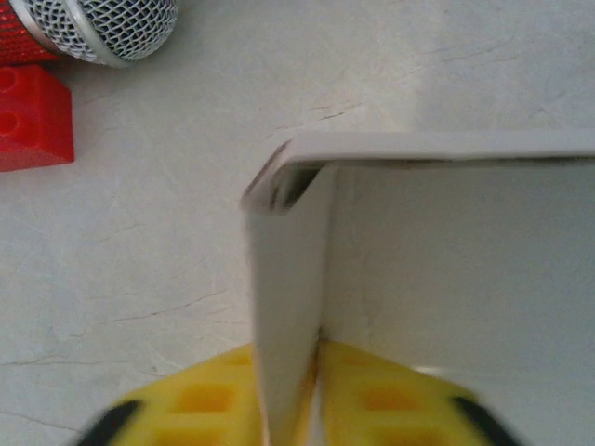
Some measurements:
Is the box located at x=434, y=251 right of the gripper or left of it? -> Right
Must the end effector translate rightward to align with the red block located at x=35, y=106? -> No
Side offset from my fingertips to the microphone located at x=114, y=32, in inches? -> 2.3 in left
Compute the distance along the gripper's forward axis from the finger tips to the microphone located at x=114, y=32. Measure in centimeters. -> About 6.5 cm
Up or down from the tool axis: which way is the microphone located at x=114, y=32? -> Up
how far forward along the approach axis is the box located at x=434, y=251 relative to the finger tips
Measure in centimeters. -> About 4.4 cm
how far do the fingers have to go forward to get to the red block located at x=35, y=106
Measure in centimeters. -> About 6.8 cm
